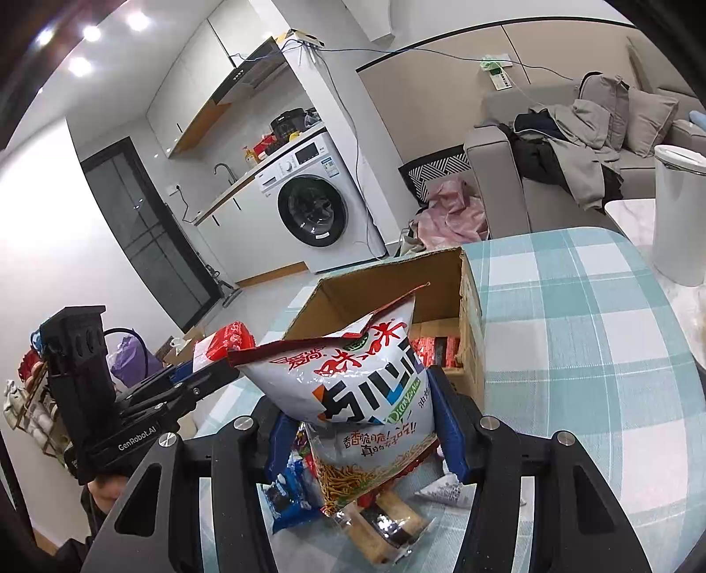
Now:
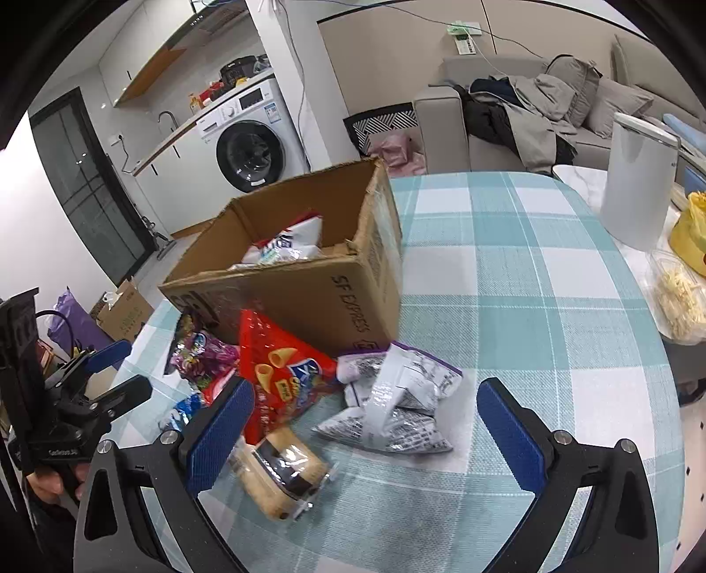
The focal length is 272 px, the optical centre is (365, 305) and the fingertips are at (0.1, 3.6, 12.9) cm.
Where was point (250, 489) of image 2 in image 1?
[357, 541]
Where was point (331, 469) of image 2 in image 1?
[429, 523]
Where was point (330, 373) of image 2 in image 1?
[429, 448]
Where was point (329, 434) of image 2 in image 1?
[430, 497]
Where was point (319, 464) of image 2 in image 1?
[419, 520]
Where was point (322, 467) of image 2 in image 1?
[421, 522]
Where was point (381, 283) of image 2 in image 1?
[476, 377]
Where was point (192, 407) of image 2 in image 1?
[296, 472]
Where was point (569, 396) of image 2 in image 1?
[619, 452]
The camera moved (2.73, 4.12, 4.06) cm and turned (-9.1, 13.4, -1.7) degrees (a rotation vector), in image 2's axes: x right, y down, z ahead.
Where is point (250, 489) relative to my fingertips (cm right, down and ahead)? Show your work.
In image 1: (357, 541)
Lens distortion: too large to triangulate
Estimated depth: about 15.0 cm
Right of the camera: about -8.3 cm
Down from the camera: about 13.3 cm
Offset = (right, down, depth) - fingertips = (-8.3, 13.3, 15.0) - (0.1, 3.6, 12.9) = (-8.4, 9.7, 2.1) cm
If I closed now, would that point be between the fingertips? no
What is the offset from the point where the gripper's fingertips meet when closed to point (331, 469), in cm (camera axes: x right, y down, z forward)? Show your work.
In image 1: (429, 523)
Lens distortion: too large to triangulate
Estimated depth: about 15.8 cm
Right of the camera: about -2.3 cm
Down from the camera: about 11.0 cm
Offset = (right, down, depth) - fingertips = (-2.3, 11.0, 15.8) - (0.1, 3.6, 12.9) = (-2.4, 7.4, 2.9) cm
If I closed now, would that point be between the fingertips? no
